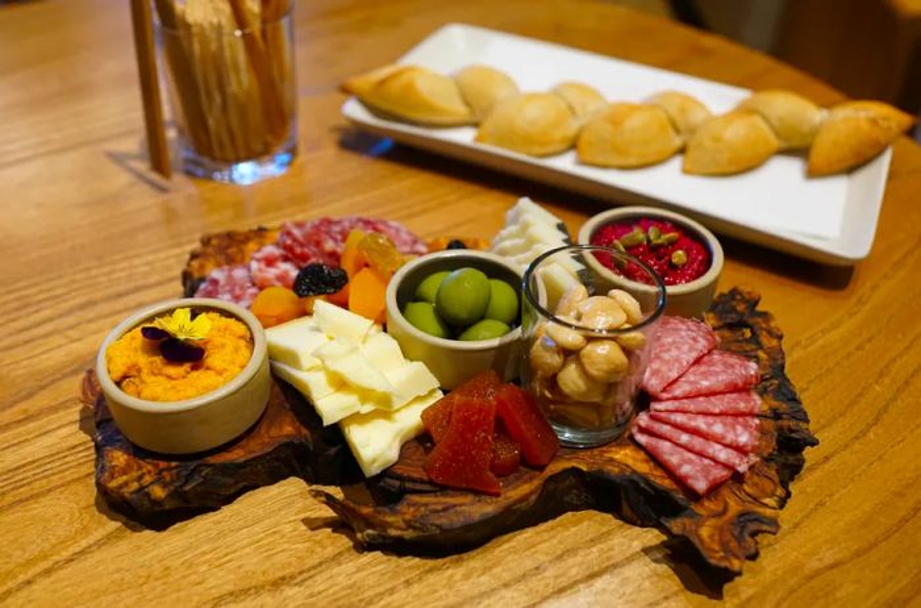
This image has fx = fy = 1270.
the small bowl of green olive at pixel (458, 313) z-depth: 57.7 centimeters
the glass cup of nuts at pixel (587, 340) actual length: 8.7 centimeters
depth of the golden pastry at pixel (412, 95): 78.0 centimeters
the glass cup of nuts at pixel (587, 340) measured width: 5.5 centimeters
